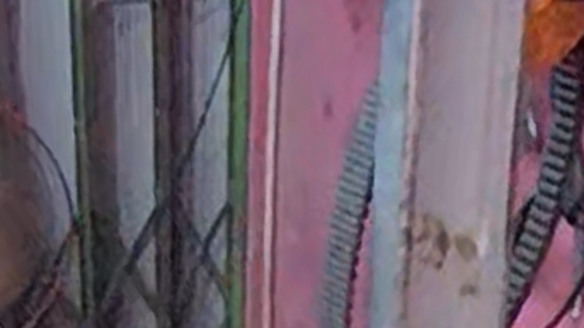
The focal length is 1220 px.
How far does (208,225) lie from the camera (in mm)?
2085

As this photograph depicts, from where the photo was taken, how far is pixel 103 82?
1919mm

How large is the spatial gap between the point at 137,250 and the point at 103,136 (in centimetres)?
20.2

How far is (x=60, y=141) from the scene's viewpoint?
75.02 inches

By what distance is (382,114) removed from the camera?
0.65 meters

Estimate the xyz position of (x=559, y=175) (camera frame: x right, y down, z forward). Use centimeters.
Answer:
(17.7, 0.8, 79.8)

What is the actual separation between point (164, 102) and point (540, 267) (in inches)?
47.56

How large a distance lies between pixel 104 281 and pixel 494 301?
4.410ft

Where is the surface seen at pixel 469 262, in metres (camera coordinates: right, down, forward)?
(0.103, 0.058, 0.705)

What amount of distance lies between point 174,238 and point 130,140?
193 millimetres

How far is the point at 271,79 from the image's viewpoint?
77.54 inches

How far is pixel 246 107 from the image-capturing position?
1999mm

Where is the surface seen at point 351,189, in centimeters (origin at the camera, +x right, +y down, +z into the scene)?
(3.3, 1.4, 67.2)

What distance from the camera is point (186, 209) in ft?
6.73

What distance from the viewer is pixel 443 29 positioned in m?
0.65

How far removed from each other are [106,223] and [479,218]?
4.399 ft

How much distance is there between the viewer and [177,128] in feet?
6.53

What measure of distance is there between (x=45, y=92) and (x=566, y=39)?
1.28 m
